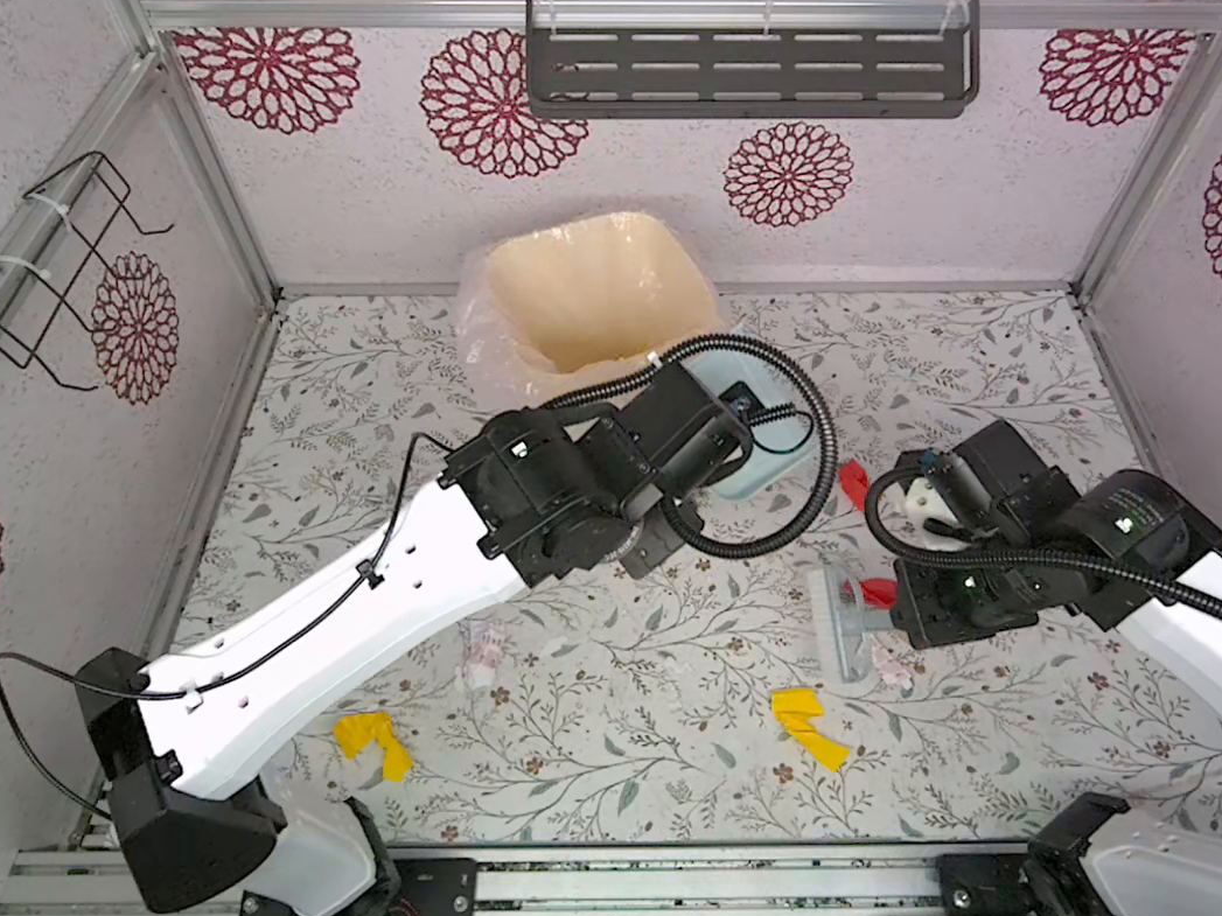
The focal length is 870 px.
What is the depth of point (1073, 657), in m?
0.909
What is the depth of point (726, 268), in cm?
125.9
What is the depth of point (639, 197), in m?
1.170
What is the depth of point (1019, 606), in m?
0.575
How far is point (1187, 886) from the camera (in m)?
0.565
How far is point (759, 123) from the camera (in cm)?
108.8
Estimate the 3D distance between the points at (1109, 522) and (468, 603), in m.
0.356
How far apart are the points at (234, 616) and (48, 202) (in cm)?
45.2
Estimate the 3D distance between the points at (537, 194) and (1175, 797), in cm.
97.1
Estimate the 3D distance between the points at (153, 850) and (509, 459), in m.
0.238
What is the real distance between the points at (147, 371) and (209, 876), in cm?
69.6
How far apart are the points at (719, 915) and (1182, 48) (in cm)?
104.4
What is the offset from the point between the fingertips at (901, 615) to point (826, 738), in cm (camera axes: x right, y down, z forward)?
-3.9, 15.1, 11.3
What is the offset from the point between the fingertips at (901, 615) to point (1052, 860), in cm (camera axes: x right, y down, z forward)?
10.0, 17.5, -5.7
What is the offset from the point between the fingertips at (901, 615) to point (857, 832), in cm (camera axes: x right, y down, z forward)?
-2.1, 21.8, 6.6
